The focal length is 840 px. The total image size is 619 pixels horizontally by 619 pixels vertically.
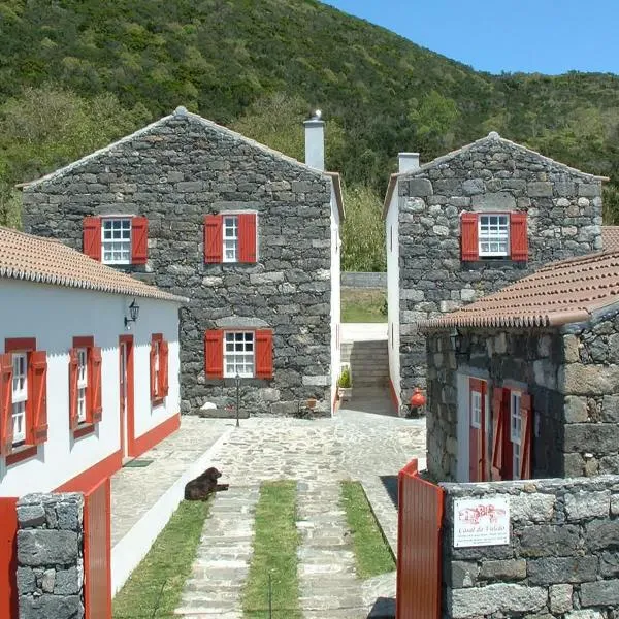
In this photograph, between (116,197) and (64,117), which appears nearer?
(116,197)

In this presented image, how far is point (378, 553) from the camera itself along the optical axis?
364 inches

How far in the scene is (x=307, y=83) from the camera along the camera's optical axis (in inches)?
2793

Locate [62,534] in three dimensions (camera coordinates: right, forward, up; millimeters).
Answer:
(-1696, 5738, -1547)

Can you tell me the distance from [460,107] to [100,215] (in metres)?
60.3

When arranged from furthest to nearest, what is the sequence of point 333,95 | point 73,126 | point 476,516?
point 333,95
point 73,126
point 476,516

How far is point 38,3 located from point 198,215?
56.1 meters

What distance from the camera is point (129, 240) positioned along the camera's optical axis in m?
19.5

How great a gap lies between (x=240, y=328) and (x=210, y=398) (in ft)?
5.82

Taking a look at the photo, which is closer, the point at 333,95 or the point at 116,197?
the point at 116,197

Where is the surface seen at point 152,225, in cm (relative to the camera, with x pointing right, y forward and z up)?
(-365, 1942, 195)

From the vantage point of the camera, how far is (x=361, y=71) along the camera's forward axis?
7894 centimetres

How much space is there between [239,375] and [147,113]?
36.0 meters

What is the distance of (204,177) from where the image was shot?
19328 mm

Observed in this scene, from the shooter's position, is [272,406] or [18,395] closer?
[18,395]

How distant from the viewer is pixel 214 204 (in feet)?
63.4

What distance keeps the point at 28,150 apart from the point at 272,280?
25135mm

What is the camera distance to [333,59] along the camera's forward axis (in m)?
79.1

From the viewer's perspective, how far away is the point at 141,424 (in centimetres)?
1445

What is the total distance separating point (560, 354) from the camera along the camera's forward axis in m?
6.61

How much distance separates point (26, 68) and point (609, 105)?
49718 mm

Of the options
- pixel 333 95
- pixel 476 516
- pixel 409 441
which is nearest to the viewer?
pixel 476 516

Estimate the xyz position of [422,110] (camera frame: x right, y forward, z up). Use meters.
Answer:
(8.96, 66.31, 15.75)
